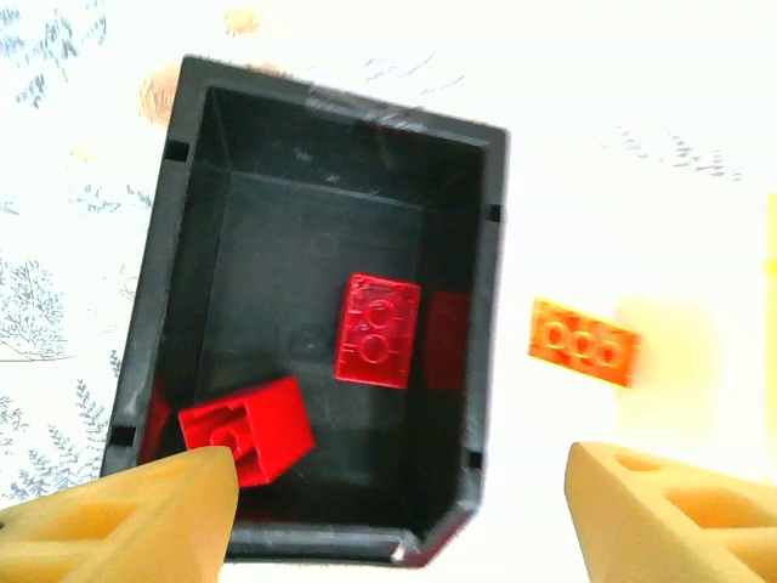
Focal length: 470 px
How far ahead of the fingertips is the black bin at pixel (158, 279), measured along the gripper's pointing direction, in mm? About 63 millimeters, forward only.
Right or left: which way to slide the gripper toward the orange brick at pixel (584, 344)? Right, judging by the image.
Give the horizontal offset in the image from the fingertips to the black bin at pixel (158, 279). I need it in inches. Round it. About 3 inches to the left, I think.
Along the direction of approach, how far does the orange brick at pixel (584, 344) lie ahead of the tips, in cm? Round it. About 14 centimeters.
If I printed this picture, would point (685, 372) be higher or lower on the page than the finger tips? In the picture, point (685, 372) appears higher than the finger tips.
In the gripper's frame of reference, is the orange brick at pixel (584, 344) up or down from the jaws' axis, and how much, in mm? It's 61 millimeters down in the gripper's frame.
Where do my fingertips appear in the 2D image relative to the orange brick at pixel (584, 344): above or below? In the 2D image, the fingertips are below the orange brick at pixel (584, 344).
